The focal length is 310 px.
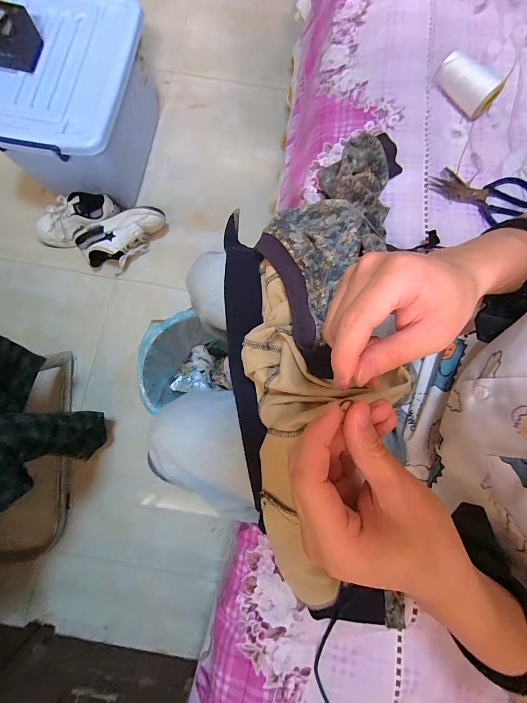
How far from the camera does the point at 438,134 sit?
57.9 centimetres

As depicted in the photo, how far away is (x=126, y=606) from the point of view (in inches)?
31.71

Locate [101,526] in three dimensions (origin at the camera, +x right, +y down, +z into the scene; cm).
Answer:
(-44.2, 47.8, 85.6)

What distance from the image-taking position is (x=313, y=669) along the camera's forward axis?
1.379ft

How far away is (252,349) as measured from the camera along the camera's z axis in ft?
1.243

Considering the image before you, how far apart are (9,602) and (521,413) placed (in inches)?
45.10

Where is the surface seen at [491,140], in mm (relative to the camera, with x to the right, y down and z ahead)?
(420, -388, 575)

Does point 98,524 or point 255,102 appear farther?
point 255,102

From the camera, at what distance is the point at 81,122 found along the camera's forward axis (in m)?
0.755

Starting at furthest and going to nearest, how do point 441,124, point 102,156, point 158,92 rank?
point 158,92 > point 102,156 > point 441,124

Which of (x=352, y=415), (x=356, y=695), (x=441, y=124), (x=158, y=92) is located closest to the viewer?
(x=352, y=415)

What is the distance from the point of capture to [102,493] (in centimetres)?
87.4

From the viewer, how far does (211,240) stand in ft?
3.319

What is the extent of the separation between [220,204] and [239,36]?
26.64 inches

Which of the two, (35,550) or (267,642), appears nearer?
(267,642)

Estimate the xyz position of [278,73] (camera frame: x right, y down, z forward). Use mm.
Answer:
(55, -1022, 1149)

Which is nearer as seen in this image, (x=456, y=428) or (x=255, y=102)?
(x=456, y=428)

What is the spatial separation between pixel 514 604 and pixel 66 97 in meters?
1.144

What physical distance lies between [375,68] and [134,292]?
0.801 meters

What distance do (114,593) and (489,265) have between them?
105.8 cm

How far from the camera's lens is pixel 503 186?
0.557 m

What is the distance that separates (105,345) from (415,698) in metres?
0.985

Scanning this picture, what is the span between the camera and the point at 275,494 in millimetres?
353
